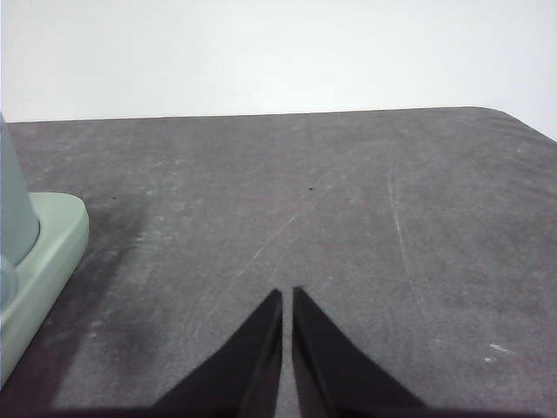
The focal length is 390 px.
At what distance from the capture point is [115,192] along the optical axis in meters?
0.457

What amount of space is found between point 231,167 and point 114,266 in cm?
21.5

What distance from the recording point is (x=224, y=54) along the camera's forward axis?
0.654 meters

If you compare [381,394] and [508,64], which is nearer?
[381,394]

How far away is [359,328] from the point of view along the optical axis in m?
0.280

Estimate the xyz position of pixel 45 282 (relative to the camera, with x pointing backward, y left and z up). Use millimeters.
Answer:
(-259, 157, -49)

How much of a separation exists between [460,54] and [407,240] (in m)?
0.459

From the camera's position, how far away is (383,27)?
25.43 inches

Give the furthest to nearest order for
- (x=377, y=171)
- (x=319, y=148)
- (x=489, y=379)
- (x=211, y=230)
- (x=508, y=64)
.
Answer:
(x=508, y=64)
(x=319, y=148)
(x=377, y=171)
(x=211, y=230)
(x=489, y=379)

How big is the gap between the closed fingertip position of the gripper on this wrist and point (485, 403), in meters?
0.180

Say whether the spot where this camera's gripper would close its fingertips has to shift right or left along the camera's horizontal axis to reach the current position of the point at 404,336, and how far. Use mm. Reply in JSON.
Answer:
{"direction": "right", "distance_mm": 81}

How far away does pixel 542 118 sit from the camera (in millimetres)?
736

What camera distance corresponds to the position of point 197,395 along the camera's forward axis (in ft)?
0.228

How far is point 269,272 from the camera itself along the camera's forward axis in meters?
0.333

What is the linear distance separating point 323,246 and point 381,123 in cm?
36.7

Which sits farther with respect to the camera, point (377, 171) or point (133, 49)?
point (133, 49)

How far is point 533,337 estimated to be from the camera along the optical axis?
0.272 meters

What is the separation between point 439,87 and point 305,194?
0.405 m

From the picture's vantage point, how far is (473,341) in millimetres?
269

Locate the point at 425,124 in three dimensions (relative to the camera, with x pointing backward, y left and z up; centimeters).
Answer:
(-64.7, -22.9, 13.6)

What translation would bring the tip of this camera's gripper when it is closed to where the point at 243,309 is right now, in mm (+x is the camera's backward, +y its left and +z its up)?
(-173, 33, -47)

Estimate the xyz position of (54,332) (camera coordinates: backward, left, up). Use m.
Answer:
(-0.279, 0.164, -0.088)

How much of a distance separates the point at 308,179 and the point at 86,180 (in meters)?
0.272

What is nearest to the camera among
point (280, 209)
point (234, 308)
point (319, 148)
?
point (234, 308)

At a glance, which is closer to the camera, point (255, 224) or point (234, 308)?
point (234, 308)

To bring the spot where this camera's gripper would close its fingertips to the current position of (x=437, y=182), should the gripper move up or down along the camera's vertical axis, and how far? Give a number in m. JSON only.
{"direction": "up", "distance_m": 0.060}

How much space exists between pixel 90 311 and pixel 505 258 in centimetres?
34.4
